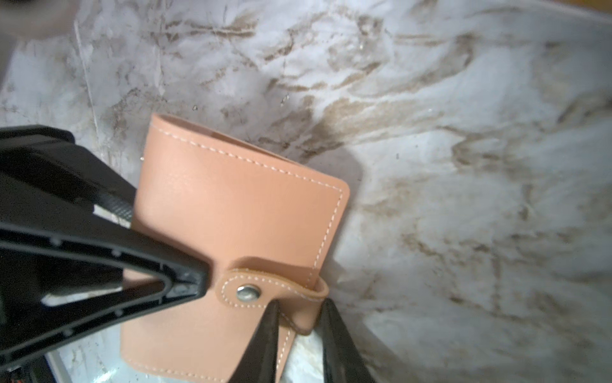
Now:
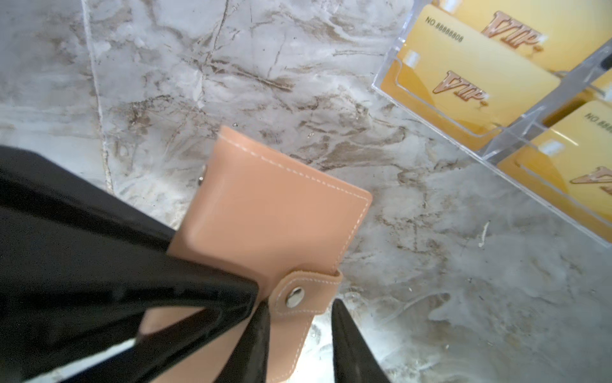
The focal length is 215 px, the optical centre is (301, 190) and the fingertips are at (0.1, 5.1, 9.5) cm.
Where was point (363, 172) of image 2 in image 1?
[376, 152]
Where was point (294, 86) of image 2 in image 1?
[257, 22]
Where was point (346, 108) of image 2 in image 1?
[341, 32]
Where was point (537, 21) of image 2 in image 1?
out of view
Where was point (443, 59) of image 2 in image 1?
out of view
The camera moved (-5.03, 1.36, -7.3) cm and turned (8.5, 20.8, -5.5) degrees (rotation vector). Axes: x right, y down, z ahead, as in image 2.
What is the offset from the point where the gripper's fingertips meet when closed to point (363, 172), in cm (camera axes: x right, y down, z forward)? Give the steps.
Same point in image 1: (376, 152)
Lens distortion: small
Corrected for the turn = (376, 152) rotated by (-8.5, -20.8, 5.5) degrees = (296, 189)
Disparity in x = 296 − 363 = -67 px
Pixels from centre = 296 − 301 = -5 px
Depth = (focal length × move right − pixels from centre × move ahead) / disparity = (215 × (-5.03) − (-5) × (-7.3)) / (-67) = (-1081.45 − 36.5) / (-67) = -1117.95 / (-67) = 16.7 cm
Right of the camera = (x − centre x) × depth / focal length = (363 − 301) × 16.7 / 215 = 4.8 cm
Down from the camera = (y − centre y) × depth / focal length = (172 − 190) × 16.7 / 215 = -1.4 cm
From the fingertips = (right, down, depth) − fingertips = (4.8, -1.4, 16.7) − (0.1, 5.1, 9.5) = (4.7, -6.5, 7.2) cm
Between the fingers? no
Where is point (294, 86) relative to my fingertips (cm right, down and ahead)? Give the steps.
Same point in image 1: (257, 22)
Lens distortion: small
Corrected for the turn = (257, 22) rotated by (-8.5, -20.8, 5.5) degrees = (192, 44)
Disparity in x = 192 − 294 = -102 px
Pixels from centre = 192 − 301 = -109 px
Depth = (focal length × move right − pixels from centre × move ahead) / disparity = (215 × (-5.03) − (-109) × (-7.3)) / (-102) = (-1081.45 − 795.7) / (-102) = -1877.15 / (-102) = 18.4 cm
Right of the camera ≈ -0.6 cm
Down from the camera ≈ -8.3 cm
From the fingertips = (right, down, depth) − fingertips = (-0.6, -8.3, 18.4) − (0.1, 5.1, 9.5) = (-0.7, -13.4, 8.9) cm
Between the fingers? no
